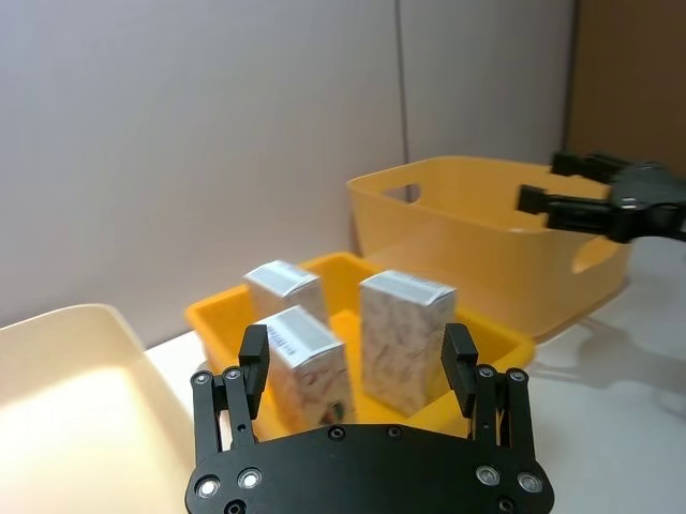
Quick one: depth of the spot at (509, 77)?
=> 733 millimetres
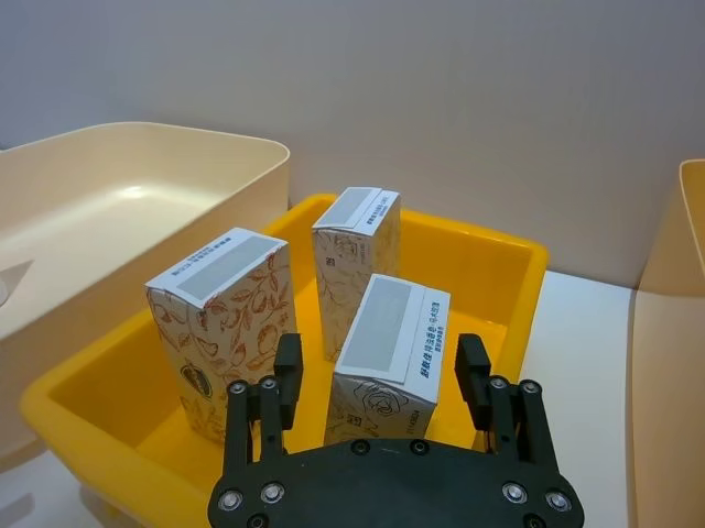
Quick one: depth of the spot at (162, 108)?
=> 484 millimetres
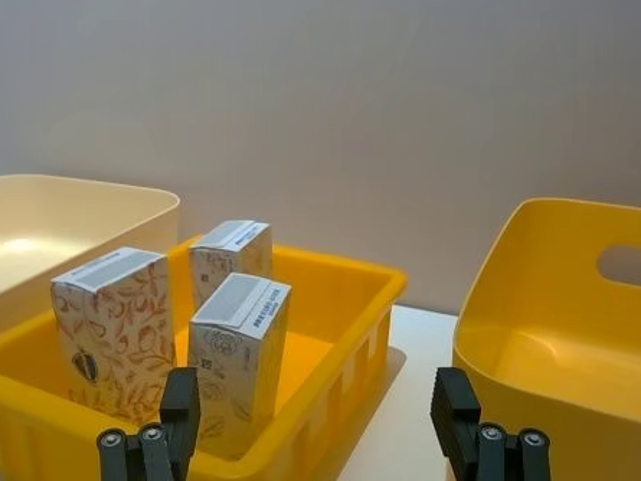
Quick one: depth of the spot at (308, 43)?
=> 486 millimetres
